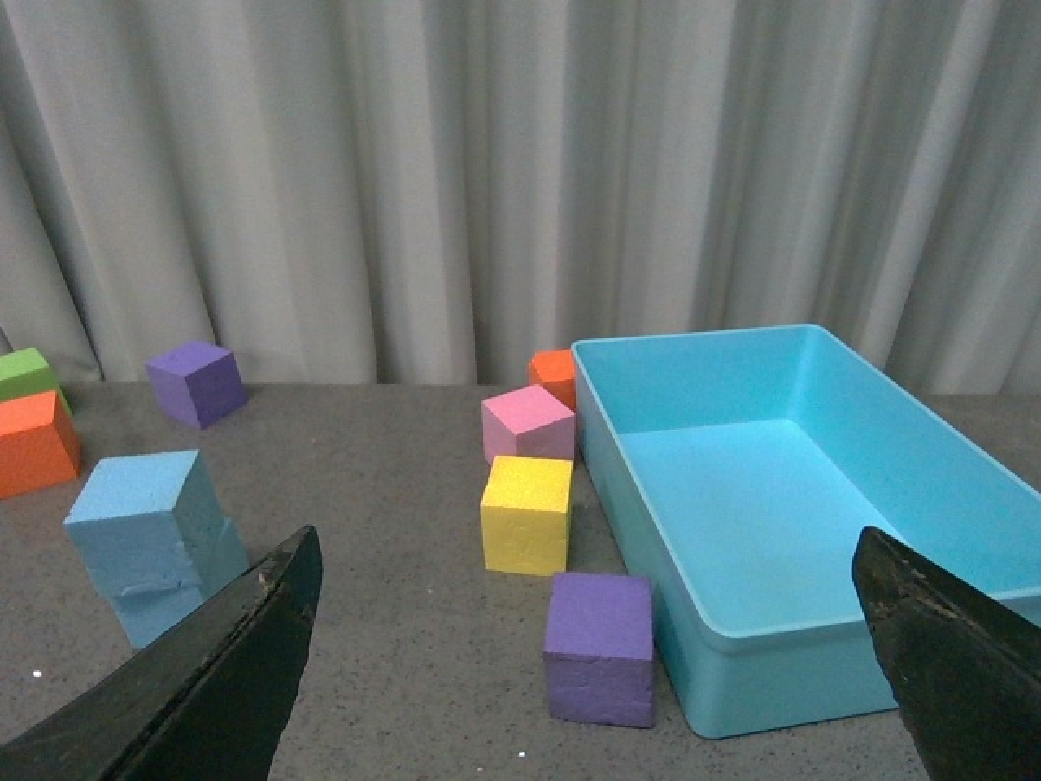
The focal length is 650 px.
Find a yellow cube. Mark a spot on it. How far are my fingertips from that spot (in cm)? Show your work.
Where the fingertips would meet: at (572, 544), depth ≈ 10.0 cm
Yellow cube: at (526, 503), depth ≈ 42.5 cm
Forward = object depth - fingertip depth = 42.5 - 10.0 = 32.5 cm
Right of the fingertips ≈ -0.5 cm
Down from the fingertips ≈ 4.6 cm
Distance = √(forward² + right² + down²) = √(32.5² + (-0.5)² + 4.6²) = 32.8 cm
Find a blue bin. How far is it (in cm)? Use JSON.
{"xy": [742, 451], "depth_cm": 58.3}
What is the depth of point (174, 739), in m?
0.06
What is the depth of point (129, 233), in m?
0.61
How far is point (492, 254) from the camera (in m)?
0.68
